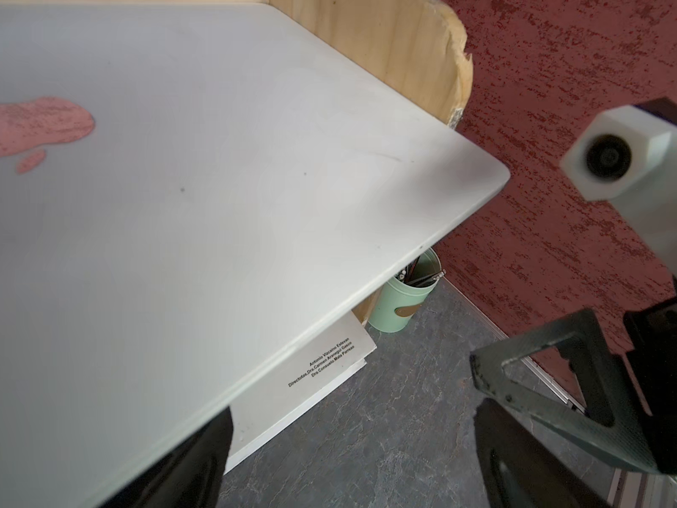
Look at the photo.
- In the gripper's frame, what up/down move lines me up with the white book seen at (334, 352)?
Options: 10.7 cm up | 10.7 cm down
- 10.7 cm down
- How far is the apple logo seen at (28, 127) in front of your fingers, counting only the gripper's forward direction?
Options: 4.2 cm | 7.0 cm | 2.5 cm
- 7.0 cm
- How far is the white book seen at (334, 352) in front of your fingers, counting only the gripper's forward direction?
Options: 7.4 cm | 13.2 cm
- 13.2 cm
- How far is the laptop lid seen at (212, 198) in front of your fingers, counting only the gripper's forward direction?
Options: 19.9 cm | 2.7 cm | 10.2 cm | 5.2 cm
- 5.2 cm
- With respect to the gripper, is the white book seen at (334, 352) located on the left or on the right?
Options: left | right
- left
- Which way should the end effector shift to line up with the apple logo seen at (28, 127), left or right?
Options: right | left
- left
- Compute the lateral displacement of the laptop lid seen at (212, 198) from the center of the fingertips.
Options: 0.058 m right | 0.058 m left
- 0.058 m left
